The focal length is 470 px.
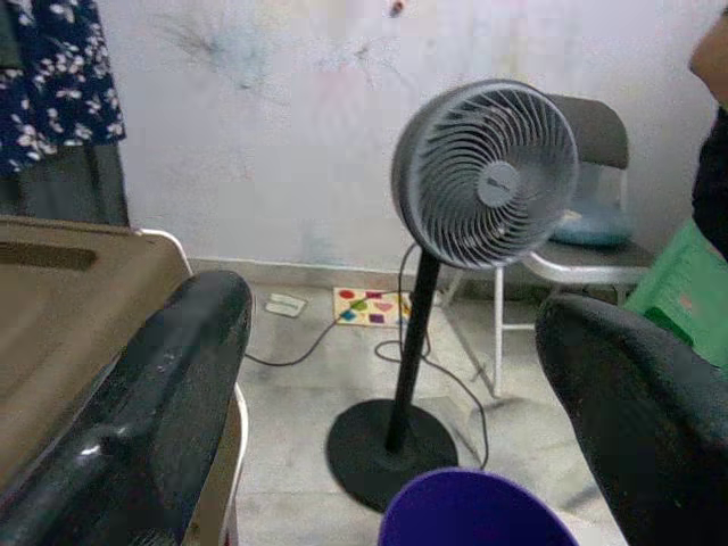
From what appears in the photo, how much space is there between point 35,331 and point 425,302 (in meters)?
0.62

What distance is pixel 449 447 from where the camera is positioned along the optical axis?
995 mm

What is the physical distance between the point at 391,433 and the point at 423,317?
286 millimetres

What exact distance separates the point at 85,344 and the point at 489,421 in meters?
1.01

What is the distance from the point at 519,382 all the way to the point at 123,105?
1.25 m

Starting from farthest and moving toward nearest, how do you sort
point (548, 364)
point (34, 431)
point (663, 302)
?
point (663, 302) → point (34, 431) → point (548, 364)

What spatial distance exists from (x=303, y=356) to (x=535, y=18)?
106.5cm

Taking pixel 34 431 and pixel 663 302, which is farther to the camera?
pixel 663 302

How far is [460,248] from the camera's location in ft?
2.12

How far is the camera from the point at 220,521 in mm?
329

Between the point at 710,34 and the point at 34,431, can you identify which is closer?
the point at 34,431

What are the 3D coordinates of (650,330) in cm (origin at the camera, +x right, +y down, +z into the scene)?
(4.6, 1.0, 7.5)

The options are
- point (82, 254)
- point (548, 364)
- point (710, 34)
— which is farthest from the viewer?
point (710, 34)

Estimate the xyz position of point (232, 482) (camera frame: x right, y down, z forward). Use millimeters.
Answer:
(-106, 167, 364)

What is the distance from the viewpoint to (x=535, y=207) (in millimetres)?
658

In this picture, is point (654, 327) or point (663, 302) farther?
point (663, 302)

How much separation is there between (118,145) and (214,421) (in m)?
1.34

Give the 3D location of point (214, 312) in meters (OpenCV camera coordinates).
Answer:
(-0.026, 0.007, 0.078)

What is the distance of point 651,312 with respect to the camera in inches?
41.25

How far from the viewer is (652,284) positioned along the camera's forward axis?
1.05 meters

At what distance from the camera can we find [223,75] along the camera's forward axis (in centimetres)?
117.0

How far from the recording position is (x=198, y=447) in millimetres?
73

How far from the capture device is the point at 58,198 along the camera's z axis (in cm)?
96.5
